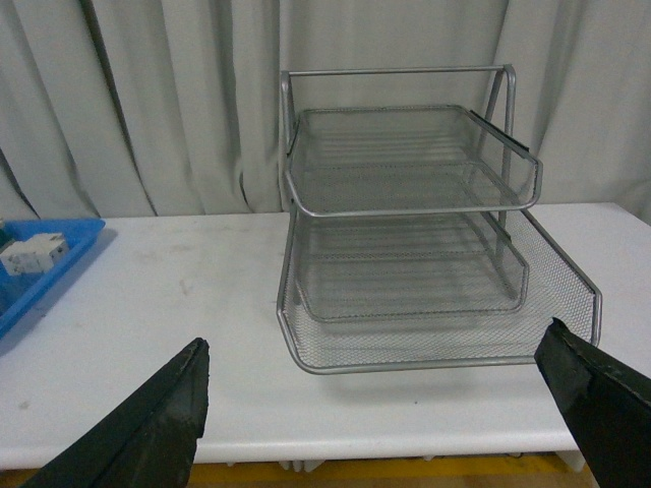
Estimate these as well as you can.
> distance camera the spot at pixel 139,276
About 59.8 centimetres.
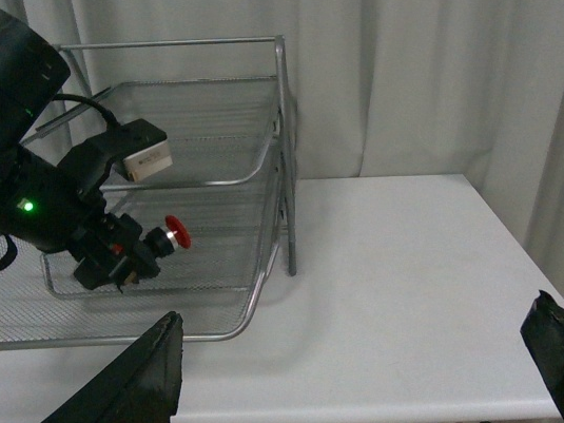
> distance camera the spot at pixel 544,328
About 8.9 centimetres.
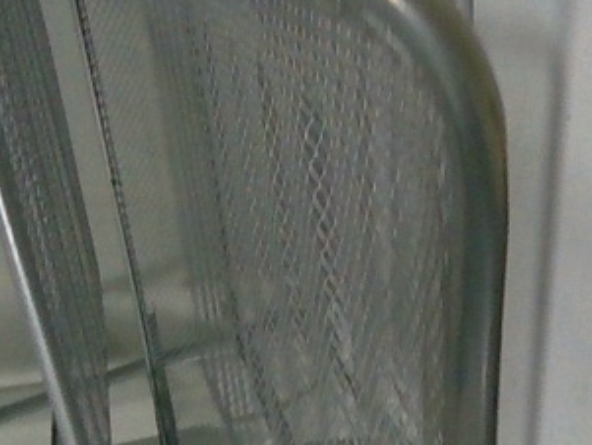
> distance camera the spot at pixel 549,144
About 24.5 centimetres.
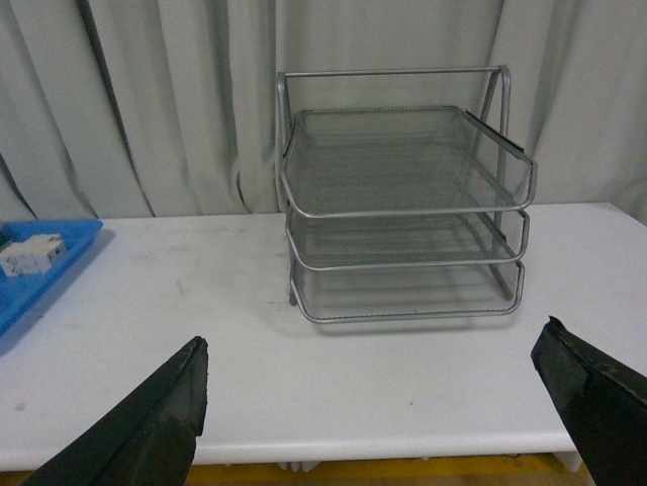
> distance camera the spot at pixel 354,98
About 64.5 centimetres.
